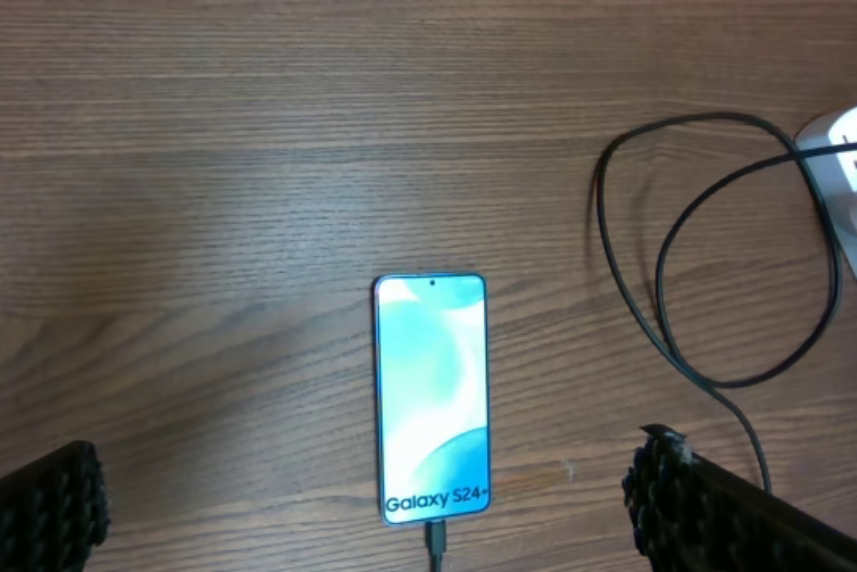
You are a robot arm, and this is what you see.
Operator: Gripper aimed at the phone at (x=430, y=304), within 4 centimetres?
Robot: No
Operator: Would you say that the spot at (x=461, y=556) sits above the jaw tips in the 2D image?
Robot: No
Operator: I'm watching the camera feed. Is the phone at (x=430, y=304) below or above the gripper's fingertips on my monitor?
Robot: Above
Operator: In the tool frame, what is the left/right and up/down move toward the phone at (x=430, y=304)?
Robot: 5.0 centimetres right / 8.2 centimetres down
